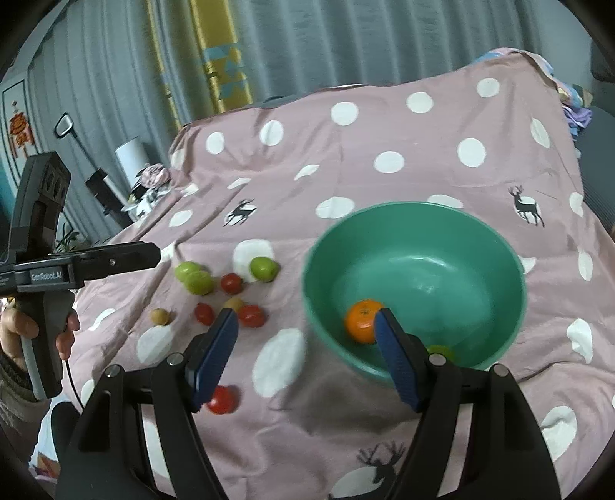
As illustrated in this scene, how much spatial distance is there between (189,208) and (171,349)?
16.11 inches

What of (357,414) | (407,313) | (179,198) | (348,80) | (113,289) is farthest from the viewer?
(348,80)

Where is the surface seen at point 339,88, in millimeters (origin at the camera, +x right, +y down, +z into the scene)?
(83, -435, 517)

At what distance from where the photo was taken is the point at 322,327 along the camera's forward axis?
0.158 m

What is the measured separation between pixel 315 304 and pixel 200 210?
17.98 inches

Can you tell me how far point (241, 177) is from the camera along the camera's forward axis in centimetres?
63.9

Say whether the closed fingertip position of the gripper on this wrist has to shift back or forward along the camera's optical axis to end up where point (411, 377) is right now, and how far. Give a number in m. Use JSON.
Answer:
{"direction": "back", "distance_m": 0.062}

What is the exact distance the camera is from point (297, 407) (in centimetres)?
15.2

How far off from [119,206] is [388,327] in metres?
1.664

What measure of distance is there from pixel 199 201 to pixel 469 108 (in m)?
0.723

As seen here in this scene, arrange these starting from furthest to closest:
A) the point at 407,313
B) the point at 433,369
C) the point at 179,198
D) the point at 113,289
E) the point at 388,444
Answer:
the point at 179,198 → the point at 113,289 → the point at 407,313 → the point at 388,444 → the point at 433,369

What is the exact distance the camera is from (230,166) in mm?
644

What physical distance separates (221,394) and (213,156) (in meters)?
0.657

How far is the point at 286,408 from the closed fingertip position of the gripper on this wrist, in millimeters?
88

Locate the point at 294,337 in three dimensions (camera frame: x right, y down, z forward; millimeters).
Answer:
(-13, 79, 205)

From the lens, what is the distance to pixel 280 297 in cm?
27.9

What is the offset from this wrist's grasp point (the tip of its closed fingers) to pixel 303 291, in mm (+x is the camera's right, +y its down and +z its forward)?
(-6, -5, 55)

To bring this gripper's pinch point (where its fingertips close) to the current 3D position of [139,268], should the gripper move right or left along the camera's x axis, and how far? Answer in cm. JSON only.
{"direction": "left", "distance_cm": 11.9}

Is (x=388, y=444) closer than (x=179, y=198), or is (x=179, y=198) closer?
(x=388, y=444)

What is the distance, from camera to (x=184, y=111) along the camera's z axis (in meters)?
0.850

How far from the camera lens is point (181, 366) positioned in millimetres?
67

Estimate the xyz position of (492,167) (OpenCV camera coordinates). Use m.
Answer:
(0.391, -0.178, 0.366)

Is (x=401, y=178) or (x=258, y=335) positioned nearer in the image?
(x=258, y=335)

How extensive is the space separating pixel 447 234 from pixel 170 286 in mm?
413

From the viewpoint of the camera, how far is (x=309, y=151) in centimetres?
56.9

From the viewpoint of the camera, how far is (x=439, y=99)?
422 mm

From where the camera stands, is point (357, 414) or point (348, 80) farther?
point (348, 80)
